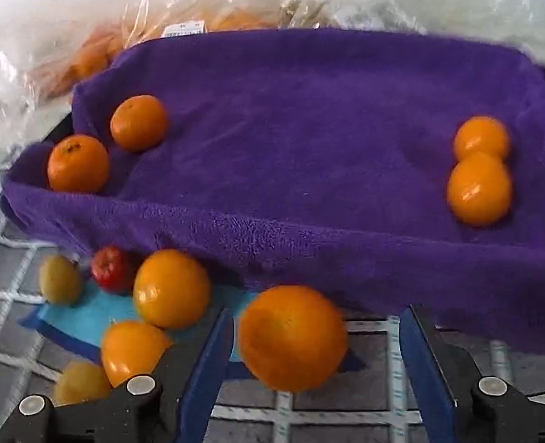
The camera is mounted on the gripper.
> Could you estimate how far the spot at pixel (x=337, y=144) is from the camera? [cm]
22.2
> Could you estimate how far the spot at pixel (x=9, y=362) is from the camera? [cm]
15.7
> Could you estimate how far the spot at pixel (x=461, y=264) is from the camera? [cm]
12.2
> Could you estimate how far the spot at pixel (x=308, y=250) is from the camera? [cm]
14.0
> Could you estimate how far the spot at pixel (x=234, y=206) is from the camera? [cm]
20.1
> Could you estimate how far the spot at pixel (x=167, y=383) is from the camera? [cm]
7.6
